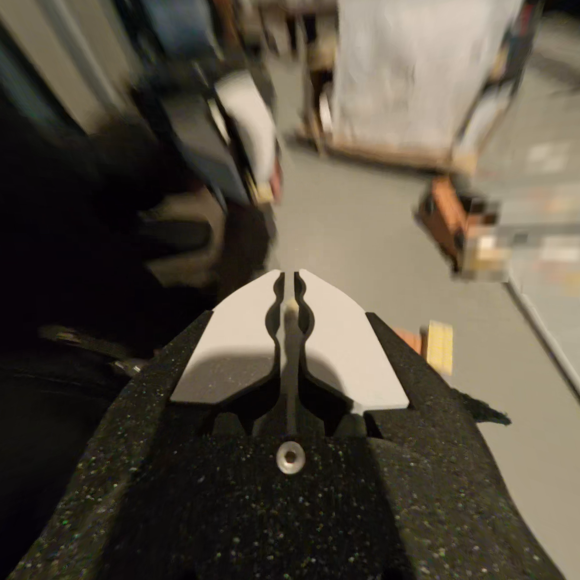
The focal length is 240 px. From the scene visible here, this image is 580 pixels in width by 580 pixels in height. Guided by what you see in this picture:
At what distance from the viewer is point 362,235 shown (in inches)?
10.04

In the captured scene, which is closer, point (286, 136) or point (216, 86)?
point (216, 86)

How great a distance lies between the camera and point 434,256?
0.765 ft

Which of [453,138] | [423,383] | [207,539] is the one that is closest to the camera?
[207,539]

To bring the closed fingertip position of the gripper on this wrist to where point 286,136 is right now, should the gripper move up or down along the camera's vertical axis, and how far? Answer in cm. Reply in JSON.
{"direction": "up", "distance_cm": 22.0}

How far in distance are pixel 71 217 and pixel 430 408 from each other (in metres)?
0.25

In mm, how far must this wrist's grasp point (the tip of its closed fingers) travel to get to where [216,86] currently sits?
142

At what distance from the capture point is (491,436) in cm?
15.4

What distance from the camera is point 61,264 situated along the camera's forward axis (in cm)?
16.2

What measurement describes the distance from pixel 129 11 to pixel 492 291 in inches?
13.29

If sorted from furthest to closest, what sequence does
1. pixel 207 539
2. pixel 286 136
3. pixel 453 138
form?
pixel 286 136 > pixel 453 138 > pixel 207 539

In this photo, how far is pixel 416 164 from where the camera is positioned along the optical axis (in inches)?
11.48

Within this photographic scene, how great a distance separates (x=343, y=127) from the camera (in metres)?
0.34

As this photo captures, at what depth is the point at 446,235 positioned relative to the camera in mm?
227

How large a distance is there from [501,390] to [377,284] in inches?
4.47

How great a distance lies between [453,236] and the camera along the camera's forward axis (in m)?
0.22

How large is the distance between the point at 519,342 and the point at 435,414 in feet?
0.60

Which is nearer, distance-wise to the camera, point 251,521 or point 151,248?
point 251,521

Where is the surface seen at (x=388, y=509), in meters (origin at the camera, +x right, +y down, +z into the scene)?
(0.018, 0.039, 0.043)

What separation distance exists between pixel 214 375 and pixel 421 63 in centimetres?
37.8

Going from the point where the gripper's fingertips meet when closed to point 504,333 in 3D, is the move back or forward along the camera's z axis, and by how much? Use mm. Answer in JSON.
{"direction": "forward", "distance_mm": 45}

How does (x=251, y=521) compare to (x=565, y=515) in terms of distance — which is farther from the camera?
(x=565, y=515)

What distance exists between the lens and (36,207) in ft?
0.52

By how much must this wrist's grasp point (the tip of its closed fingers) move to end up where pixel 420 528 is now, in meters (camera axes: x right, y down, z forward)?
(0.022, 0.050, -0.103)

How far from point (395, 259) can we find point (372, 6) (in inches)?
10.75

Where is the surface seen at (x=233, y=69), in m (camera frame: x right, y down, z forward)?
(-0.040, -0.155, 0.171)

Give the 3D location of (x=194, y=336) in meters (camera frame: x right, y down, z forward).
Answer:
(-0.033, 0.016, 0.083)
